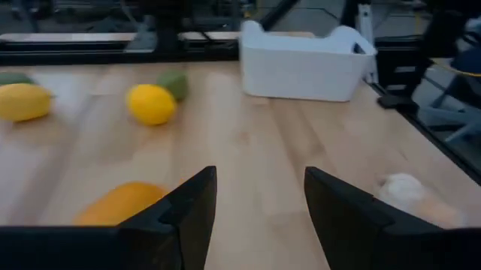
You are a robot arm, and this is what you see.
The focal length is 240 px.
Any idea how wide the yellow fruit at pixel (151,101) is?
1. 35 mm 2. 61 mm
2. 61 mm

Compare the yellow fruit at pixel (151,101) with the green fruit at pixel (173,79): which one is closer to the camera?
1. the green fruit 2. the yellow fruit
2. the yellow fruit

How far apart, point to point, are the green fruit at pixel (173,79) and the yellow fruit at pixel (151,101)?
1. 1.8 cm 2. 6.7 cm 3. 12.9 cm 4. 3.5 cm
2. 6.7 cm

